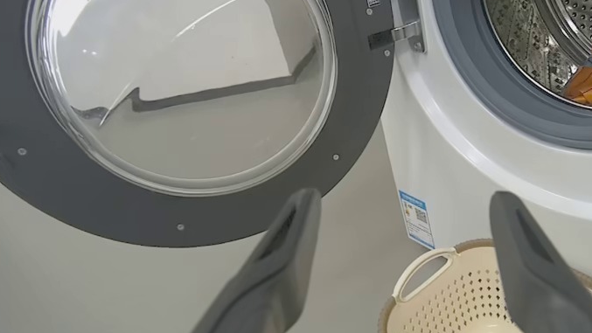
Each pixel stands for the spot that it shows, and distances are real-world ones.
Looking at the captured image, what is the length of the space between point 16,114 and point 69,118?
1.64 inches

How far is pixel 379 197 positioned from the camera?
3.019ft

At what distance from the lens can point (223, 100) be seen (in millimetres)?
445

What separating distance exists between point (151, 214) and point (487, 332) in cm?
45.6

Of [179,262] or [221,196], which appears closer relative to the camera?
[221,196]

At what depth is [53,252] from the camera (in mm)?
1100

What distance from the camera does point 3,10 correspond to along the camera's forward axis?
1.302 ft

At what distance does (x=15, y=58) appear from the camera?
0.412 meters

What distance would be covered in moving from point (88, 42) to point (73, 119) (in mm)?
72

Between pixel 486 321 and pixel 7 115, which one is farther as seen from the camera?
pixel 486 321

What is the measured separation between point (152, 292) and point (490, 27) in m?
0.761

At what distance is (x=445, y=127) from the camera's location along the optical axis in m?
0.526

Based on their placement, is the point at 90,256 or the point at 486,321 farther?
the point at 90,256

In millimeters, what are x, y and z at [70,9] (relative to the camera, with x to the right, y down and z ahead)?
(-191, -136, 401)

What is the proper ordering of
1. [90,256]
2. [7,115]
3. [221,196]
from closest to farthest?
1. [7,115]
2. [221,196]
3. [90,256]

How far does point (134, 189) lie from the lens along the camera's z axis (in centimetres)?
48.1

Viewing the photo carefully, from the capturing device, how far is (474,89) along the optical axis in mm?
469

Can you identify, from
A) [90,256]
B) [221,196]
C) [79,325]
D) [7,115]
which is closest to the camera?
[7,115]

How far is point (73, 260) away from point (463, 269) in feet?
2.813

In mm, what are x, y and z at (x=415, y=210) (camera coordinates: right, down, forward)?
(195, 74, 688)

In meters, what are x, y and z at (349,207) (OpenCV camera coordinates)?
(0.115, 0.089, 0.924)

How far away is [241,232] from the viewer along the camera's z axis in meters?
0.555

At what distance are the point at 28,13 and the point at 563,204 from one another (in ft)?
1.789
